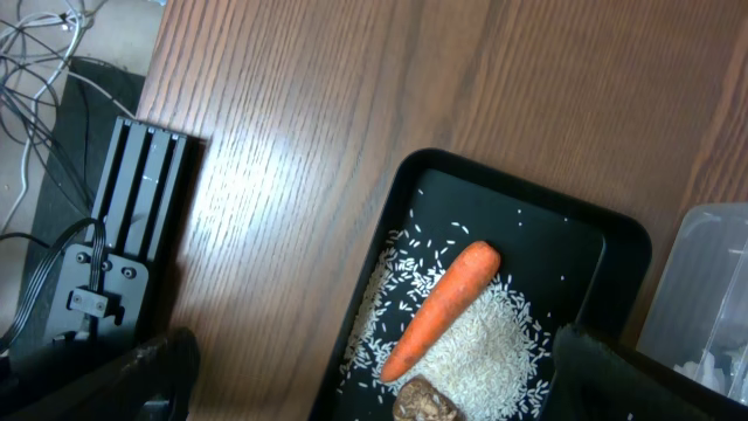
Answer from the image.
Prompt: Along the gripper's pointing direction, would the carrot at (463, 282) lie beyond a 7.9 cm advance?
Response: Yes

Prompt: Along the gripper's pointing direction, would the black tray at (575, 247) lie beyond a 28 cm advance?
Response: No

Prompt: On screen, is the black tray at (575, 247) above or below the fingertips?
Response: Above

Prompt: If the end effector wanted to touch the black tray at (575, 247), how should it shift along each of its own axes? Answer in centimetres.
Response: 15.7 to the right, 8.4 down and 18.5 forward

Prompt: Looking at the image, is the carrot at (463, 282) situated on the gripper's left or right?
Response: right

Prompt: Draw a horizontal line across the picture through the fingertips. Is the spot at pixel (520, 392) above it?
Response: No

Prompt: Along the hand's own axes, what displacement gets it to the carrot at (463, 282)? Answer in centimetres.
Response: 6.4 to the right, 9.6 down and 15.6 forward

